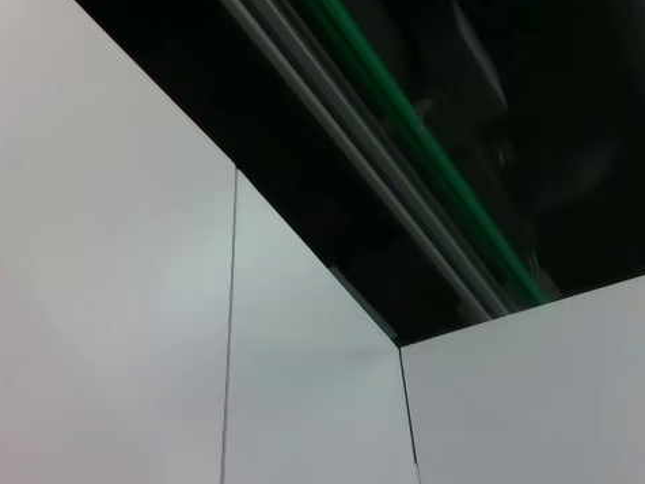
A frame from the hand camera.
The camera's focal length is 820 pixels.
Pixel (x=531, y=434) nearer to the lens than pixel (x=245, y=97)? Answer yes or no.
yes
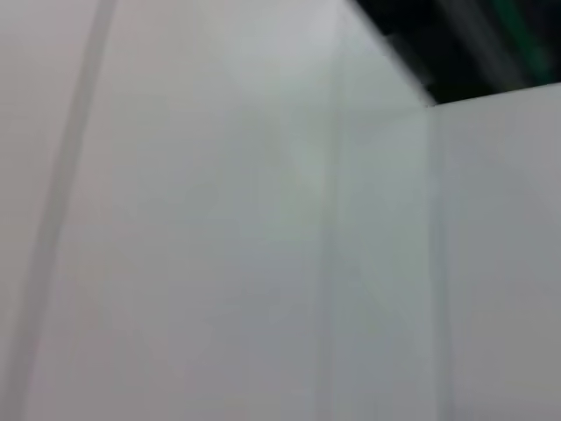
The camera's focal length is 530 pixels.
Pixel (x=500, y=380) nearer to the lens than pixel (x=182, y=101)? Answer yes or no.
no
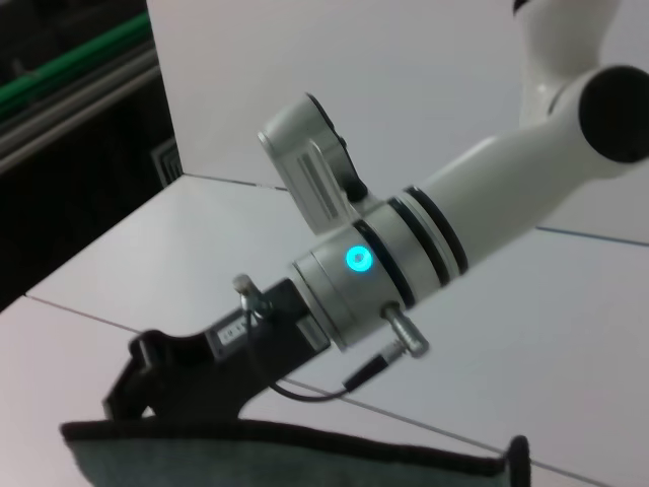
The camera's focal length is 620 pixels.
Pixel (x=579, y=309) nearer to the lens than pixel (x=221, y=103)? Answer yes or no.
yes
